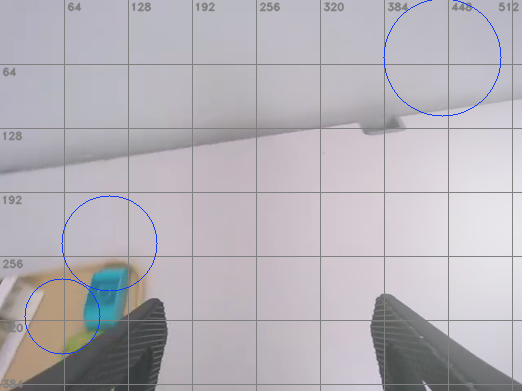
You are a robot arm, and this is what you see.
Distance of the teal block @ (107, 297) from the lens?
0.31 m.

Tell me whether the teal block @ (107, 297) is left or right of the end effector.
Left.

